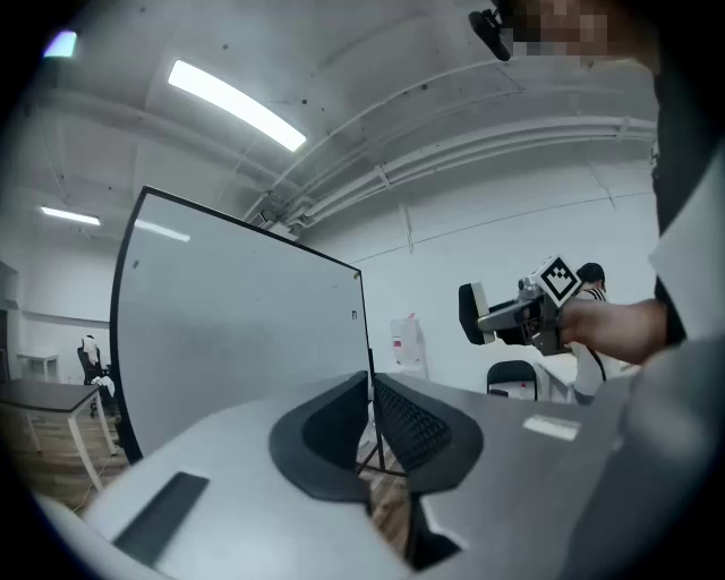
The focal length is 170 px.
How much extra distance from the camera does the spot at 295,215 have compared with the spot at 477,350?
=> by 2.9 feet
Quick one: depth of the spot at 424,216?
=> It's about 6.2 feet away.
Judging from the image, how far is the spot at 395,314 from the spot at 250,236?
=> It comes to 5.5 feet.
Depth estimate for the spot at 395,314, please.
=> 6.4 feet.
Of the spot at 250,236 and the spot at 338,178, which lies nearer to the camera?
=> Looks like the spot at 250,236.
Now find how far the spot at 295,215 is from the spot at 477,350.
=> Roughly 9.4 feet in a straight line.
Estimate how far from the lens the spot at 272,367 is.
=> About 1.7 feet from the camera.
